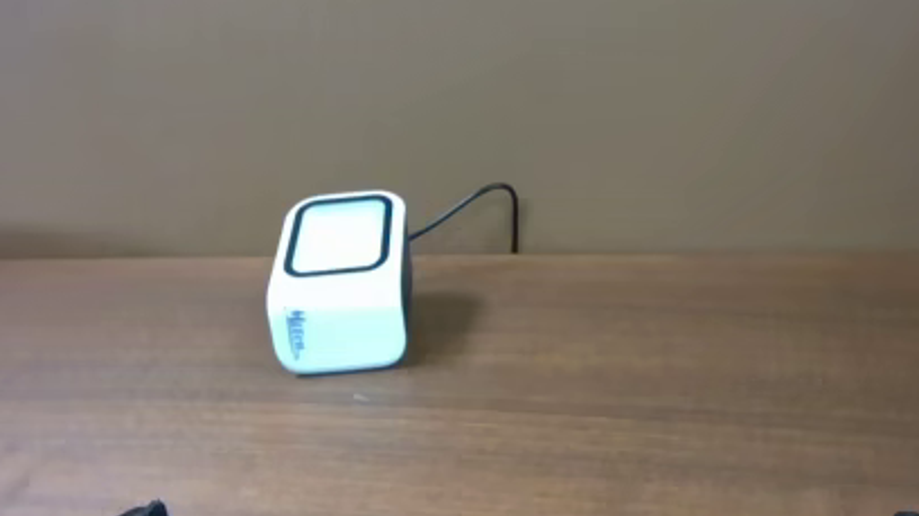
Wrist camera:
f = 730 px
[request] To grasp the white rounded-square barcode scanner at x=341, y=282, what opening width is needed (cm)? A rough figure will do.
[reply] 9 cm or so.
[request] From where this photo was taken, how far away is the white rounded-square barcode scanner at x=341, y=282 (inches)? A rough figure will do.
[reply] That's 19 in.
